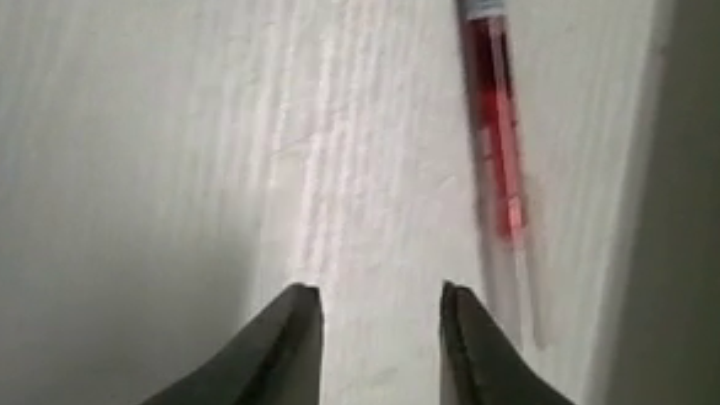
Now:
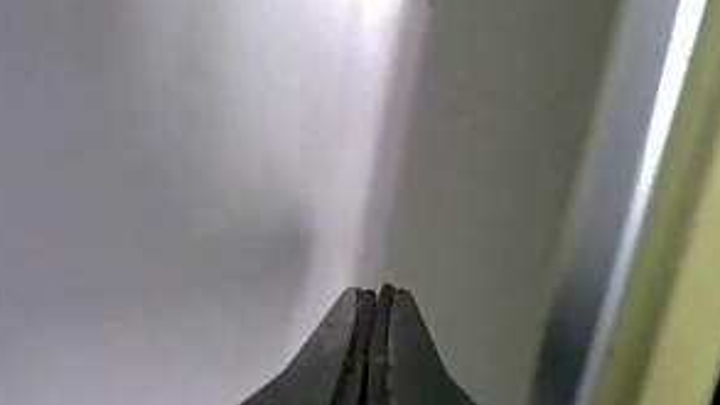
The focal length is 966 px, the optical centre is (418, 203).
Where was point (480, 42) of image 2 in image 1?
[698, 92]
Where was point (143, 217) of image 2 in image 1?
[472, 205]
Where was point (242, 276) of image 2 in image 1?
[536, 262]
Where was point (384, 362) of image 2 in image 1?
on the gripper
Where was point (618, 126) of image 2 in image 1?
out of view
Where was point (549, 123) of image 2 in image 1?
out of view
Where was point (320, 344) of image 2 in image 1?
on the gripper
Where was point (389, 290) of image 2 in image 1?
on the gripper
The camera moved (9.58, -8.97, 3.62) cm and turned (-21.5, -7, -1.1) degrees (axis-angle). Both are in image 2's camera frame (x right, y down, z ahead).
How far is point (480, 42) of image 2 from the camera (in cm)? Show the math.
In image 1: (698, 92)
Lens distortion: small
Without the rotation = (698, 92) rotated by (21.5, 7, 1.1) degrees = (885, -321)
Shift in x = 885 - 480 = 405 px
Pixels from centre = 885 - 418 = 467 px
Depth = (focal length * move right - pixels from centre * move ahead) / shift = (966 * 9.58 - 467 * 3.62) / 405 = (9254.28 - 1690.54) / 405 = 7563.74 / 405 = 18.7 cm
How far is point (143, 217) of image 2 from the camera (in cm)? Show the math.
In image 1: (472, 205)
Lens distortion: small
Without the rotation = (472, 205) rotated by (21.5, 7, 1.1) degrees = (605, -176)
Shift in x = 605 - 143 = 462 px
Pixels from centre = 605 - 418 = 187 px
Depth = (focal length * move right - pixels from centre * move ahead) / shift = (966 * 9.58 - 187 * 3.62) / 462 = (9254.28 - 676.94) / 462 = 8577.34 / 462 = 18.6 cm
